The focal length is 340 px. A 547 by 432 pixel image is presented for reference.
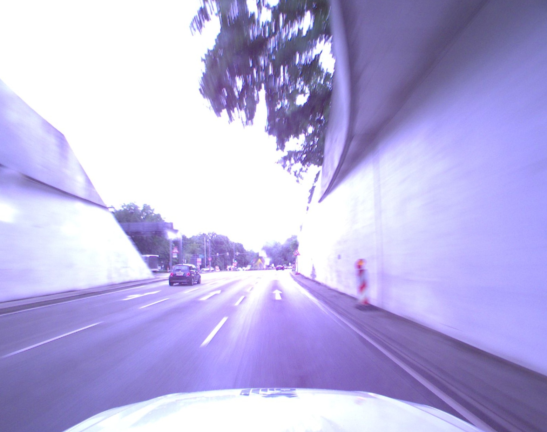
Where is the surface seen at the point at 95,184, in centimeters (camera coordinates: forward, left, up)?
(1941, 1017, 172)

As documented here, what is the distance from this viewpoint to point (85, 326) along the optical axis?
24.6ft

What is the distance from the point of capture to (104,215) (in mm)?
20741

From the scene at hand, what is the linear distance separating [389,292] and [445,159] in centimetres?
401

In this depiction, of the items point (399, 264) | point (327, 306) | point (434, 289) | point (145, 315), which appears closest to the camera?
point (434, 289)

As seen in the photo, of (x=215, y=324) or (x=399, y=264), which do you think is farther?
(x=399, y=264)

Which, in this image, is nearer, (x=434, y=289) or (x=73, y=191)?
(x=434, y=289)

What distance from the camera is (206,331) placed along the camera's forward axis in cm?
696

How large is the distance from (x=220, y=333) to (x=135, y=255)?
20.9 metres

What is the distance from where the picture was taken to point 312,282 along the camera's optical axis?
22.5 metres

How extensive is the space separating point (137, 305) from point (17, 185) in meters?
7.27

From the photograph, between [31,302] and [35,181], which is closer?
[31,302]

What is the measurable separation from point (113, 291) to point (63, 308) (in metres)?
6.18

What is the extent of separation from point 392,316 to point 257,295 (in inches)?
294

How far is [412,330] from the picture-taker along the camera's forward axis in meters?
6.51

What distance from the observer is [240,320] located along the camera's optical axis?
8524 millimetres

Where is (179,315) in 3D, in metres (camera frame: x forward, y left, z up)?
(9.05, 2.61, -2.74)

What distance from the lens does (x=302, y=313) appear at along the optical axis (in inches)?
390

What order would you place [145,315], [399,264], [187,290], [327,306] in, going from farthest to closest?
1. [187,290]
2. [327,306]
3. [145,315]
4. [399,264]

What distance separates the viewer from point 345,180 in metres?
14.6

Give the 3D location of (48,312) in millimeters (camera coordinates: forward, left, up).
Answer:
(9523, 6620, -2791)

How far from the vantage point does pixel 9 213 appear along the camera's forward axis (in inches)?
501

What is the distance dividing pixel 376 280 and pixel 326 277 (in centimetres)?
893
